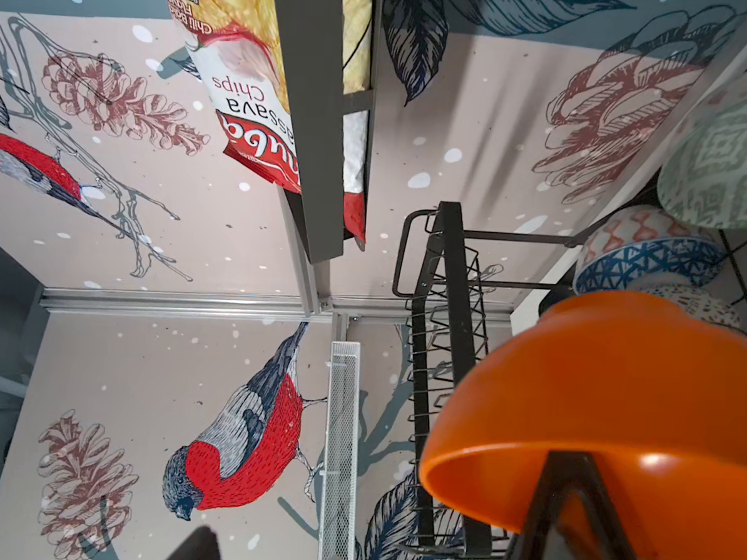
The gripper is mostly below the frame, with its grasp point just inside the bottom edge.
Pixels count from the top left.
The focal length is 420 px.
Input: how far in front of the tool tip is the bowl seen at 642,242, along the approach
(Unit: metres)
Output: Looks like 0.263 m.
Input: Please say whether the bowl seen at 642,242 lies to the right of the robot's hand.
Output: yes
